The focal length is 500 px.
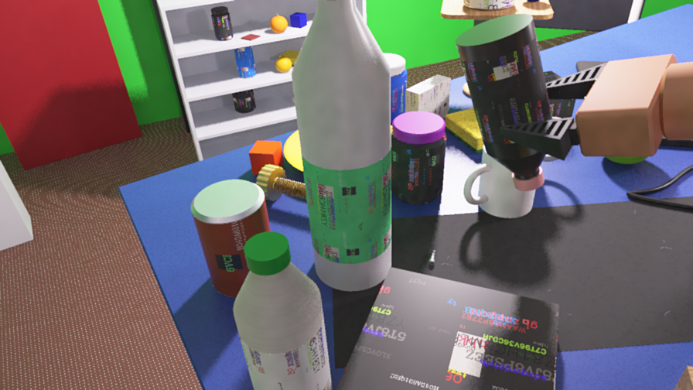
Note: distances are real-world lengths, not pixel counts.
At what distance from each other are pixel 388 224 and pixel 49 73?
225.4 cm

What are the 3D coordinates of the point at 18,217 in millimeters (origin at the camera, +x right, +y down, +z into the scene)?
(-1214, 82, 1842)

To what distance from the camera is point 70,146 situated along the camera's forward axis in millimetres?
2410

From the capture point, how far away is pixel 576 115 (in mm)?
396

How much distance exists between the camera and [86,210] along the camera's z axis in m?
2.053

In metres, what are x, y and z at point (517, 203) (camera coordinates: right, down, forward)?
(0.210, 0.011, 0.614)

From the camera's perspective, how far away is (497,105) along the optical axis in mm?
450

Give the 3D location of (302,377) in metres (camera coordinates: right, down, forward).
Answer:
(-0.033, 0.135, 0.370)

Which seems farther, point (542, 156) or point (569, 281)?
point (569, 281)

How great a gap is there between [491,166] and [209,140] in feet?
5.526

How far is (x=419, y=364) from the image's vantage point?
0.426m

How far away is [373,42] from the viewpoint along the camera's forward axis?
420 millimetres

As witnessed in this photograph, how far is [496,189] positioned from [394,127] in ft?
0.485

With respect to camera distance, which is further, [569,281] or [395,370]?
[569,281]

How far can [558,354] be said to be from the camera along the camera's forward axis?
460 mm

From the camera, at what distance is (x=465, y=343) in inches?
17.34

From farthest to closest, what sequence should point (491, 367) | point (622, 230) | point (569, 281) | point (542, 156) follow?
point (622, 230), point (569, 281), point (542, 156), point (491, 367)

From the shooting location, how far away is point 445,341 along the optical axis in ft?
1.453

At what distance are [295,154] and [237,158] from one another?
10.0 cm

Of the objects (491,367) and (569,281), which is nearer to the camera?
(491,367)

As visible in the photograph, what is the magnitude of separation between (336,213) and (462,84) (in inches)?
23.36

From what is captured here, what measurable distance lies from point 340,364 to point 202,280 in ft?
0.649

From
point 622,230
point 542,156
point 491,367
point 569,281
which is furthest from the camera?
point 622,230
